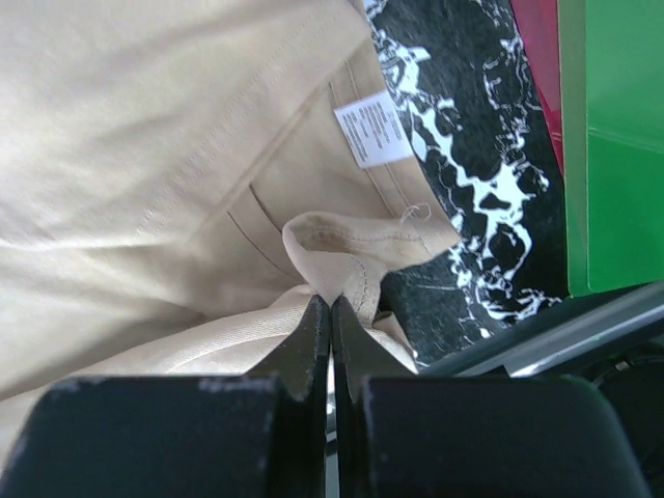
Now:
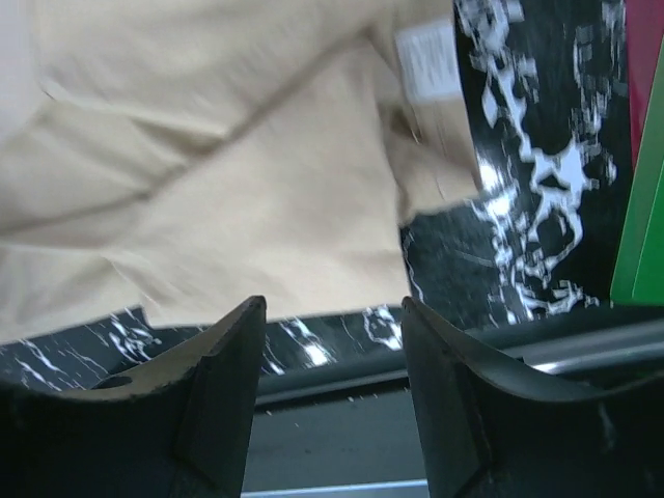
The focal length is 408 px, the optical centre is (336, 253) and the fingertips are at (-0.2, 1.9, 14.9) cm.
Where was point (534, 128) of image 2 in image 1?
[466, 158]
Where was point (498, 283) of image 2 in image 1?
[465, 305]
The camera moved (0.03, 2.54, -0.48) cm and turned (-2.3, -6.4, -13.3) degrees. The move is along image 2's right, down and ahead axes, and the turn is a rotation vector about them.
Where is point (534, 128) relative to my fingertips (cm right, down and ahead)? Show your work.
Same point in image 1: (466, 158)
Lens distortion: small
Corrected for the turn = (466, 158) rotated by (2.3, 6.4, 13.3) degrees = (541, 176)
Parallax in y = 176 - 128 = 48 px
Pixels from centre = 176 - 253 = -77 px
Depth = (focal length · move down - pixels from centre · move ahead) / parallax = (408 · 2.54 - (-77) · (-0.48)) / 48 = (1036.32 - 36.96) / 48 = 999.36 / 48 = 20.8 cm
Right of the camera ≈ 10.2 cm
Down from the camera ≈ -6.5 cm
Offset = (right, down, depth) - fingertips = (10.2, -6.5, 20.8) - (-0.2, 1.9, 14.9) = (10.4, -8.4, 5.9) cm
Between the fingers? no
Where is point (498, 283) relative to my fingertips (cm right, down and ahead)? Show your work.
Same point in image 1: (465, 305)
Lens distortion: small
Corrected for the turn = (465, 305) rotated by (2.3, 6.4, 13.3) degrees = (501, 325)
Parallax in y = 325 - 283 = 42 px
Pixels from centre = 325 - 253 = 72 px
Depth = (focal length · move down - pixels from centre · move ahead) / parallax = (408 · 2.54 - 72 · (-0.48)) / 42 = (1036.32 - (-34.56)) / 42 = 1070.88 / 42 = 25.5 cm
Right of the camera = (x - centre x) · depth / focal length = (498 - 336) · 25.5 / 408 = 10.1 cm
Down from the camera = (y - centre y) · depth / focal length = (283 - 253) · 25.5 / 408 = 1.9 cm
Offset = (right, down, depth) - fingertips = (10.1, 1.9, 25.5) - (-0.2, 1.9, 14.9) = (10.3, 0.0, 10.6) cm
Between the fingers? no
